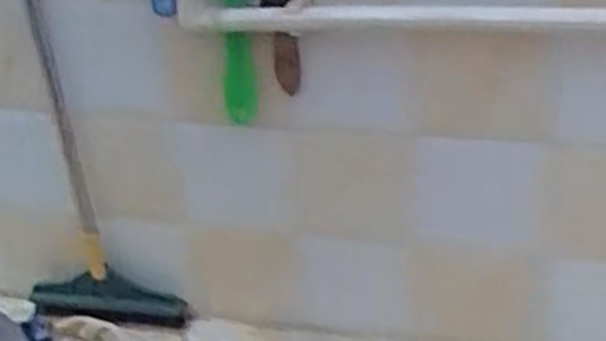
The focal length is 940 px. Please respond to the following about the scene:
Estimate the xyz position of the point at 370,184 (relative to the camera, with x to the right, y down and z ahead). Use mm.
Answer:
(78, 17, 1094)

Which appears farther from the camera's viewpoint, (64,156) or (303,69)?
(64,156)

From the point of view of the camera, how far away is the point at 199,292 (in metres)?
1.236

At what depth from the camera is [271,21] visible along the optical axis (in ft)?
3.265

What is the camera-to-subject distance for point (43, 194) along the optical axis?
1.216 meters

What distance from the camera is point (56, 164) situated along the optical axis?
119.6cm

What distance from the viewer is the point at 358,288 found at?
118.1 cm

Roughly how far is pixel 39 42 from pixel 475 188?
0.539 meters

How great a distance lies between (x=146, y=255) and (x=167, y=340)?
11.3cm

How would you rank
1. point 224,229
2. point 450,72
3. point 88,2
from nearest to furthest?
1. point 450,72
2. point 88,2
3. point 224,229

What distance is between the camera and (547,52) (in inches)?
36.56

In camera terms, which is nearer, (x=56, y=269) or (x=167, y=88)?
(x=167, y=88)

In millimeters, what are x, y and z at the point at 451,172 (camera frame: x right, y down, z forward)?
(167, 2, 1056)

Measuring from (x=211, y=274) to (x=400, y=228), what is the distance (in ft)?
0.854

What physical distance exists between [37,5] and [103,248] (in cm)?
32.0

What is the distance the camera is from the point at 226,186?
114.9cm

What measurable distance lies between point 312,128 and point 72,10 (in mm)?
307

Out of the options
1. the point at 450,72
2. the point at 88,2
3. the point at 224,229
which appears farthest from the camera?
the point at 224,229

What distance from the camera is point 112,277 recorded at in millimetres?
1243

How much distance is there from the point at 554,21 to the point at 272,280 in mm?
498

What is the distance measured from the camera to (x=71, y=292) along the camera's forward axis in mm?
1270

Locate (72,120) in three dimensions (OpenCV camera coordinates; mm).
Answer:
(-281, -61, 1163)
